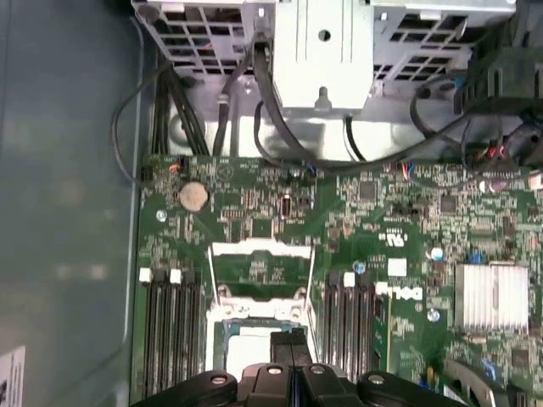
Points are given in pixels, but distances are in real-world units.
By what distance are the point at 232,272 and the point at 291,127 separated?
0.382ft

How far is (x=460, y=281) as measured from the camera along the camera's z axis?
229 millimetres

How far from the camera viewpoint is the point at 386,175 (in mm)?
240

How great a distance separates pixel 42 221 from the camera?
144 mm

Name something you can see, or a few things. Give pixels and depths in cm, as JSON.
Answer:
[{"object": "cpu cover", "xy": [260, 249], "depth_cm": 23.8}, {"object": "heatsink", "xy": [489, 297], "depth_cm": 22.6}]

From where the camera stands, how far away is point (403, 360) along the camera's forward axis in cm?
23.3

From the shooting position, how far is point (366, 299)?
0.229 metres

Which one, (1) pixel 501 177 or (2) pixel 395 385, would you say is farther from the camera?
(1) pixel 501 177

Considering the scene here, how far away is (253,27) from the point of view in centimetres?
18.8

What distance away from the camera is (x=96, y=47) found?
0.180 m

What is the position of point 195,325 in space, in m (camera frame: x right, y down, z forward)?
(-0.052, 0.082, 0.234)

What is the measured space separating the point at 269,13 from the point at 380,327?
0.196m

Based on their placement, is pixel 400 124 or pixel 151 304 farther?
pixel 400 124

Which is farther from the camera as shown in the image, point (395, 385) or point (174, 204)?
point (174, 204)

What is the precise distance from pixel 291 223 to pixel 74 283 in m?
0.137

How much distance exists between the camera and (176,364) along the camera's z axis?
233 mm

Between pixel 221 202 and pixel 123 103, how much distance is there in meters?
0.089

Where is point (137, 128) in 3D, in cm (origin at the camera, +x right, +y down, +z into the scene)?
(-9.3, -5.5, 23.5)
